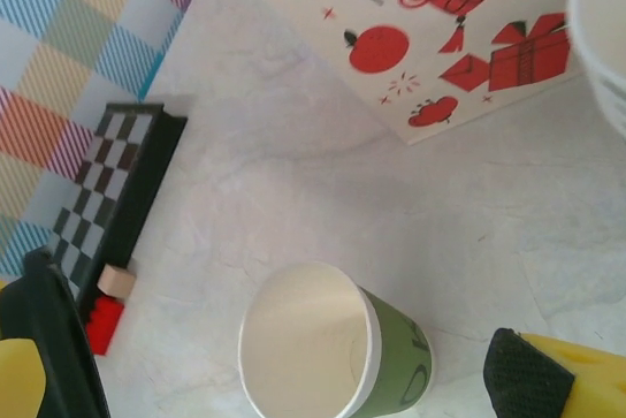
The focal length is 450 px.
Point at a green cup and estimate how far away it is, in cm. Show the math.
Position in the image: (329, 356)
Edge pixels: (240, 364), (413, 322)
Size in the image = √((413 - 240)² + (364 - 322)²) = 178 px
Physical size ≈ 10.8 cm
Distance from the camera = focal length × physical size / size in the image = 450 × 10.8 / 178 = 27.3 cm
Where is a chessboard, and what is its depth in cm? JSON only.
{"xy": [99, 222], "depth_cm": 58.7}
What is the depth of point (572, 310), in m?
0.253
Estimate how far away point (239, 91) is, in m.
0.553
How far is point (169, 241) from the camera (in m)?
0.540
